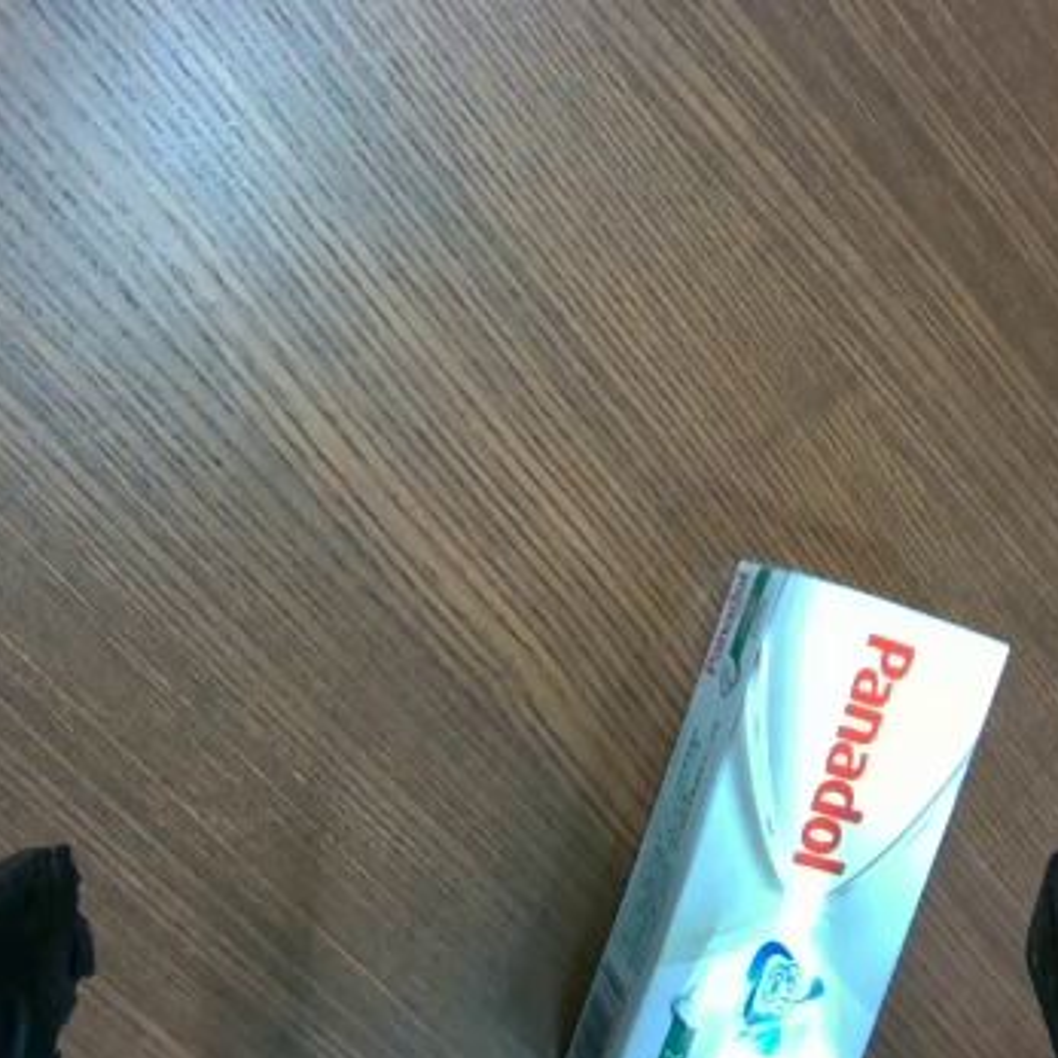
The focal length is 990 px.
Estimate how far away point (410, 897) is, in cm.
20.2
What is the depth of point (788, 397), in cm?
20.8
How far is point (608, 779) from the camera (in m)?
0.208
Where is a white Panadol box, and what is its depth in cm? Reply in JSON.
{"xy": [843, 699], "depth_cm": 19.0}
